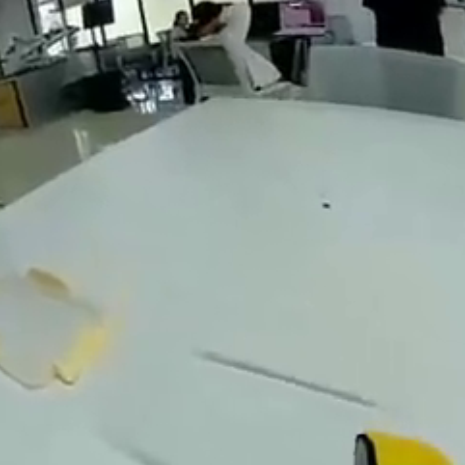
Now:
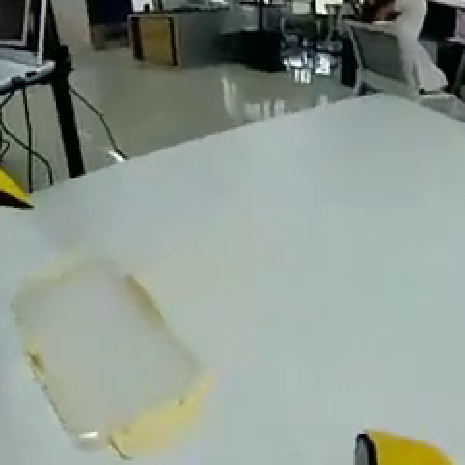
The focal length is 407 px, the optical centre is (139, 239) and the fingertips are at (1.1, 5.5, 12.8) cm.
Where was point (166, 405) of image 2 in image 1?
[88, 340]
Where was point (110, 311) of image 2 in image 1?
[29, 300]
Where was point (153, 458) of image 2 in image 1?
[89, 376]
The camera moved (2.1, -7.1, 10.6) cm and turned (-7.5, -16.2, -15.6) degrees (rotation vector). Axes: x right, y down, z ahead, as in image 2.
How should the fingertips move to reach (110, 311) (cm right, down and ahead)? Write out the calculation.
In image 1: (29, 300)
Lens distortion: small
Corrected for the turn = (29, 300) rotated by (7.5, 16.2, 15.6) degrees = (141, 230)
Disparity in y = 230 - 311 = -81 px
Pixels from centre = 230 - 239 = -9 px
Depth = (focal length * move down - pixels from centre * move ahead) / disparity = (407 * (-7.1) - (-9) * 10.6) / (-81) = (-2889.7 - (-95.4)) / (-81) = -2794.3 / (-81) = 34.5 cm
Right of the camera = (x - centre x) * depth / focal length = (110 - 139) * 34.5 / 407 = -2.5 cm
Down from the camera = (y - centre y) * depth / focal length = (311 - 239) * 34.5 / 407 = 6.1 cm
From the fingertips = (right, down, depth) - fingertips = (-2.5, 6.1, 34.5) - (1.1, 5.5, 12.8) = (-3.6, 0.6, 21.7) cm
Would the fingertips close on that exact spot? no
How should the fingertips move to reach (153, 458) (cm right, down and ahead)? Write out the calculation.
In image 1: (89, 376)
Lens distortion: too large to triangulate
Depth ≈ 23.1 cm
Right of the camera ≈ 0.9 cm
Down from the camera ≈ 13.8 cm
From the fingertips = (right, down, depth) - fingertips = (0.9, 13.8, 23.1) - (1.1, 5.5, 12.8) = (-0.2, 8.3, 10.3) cm
Would the fingertips close on that exact spot? no
